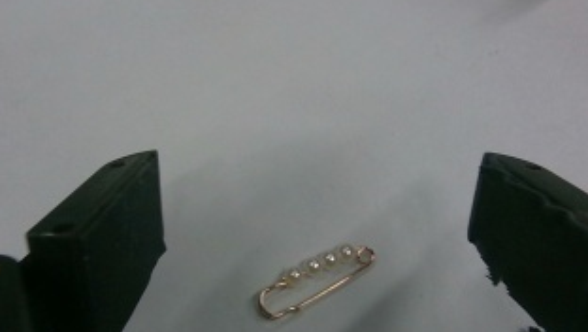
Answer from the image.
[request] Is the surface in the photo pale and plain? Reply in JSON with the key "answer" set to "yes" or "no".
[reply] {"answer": "yes"}
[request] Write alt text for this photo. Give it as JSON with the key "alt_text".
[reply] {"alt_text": "A gold safety-pin brooch with a row of pearl-like beads lies on a plain pale surface between two dark gripper fingers."}
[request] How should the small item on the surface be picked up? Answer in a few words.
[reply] Gently, minding the pin's point
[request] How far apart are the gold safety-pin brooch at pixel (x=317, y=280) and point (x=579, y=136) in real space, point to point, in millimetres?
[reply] 114 mm
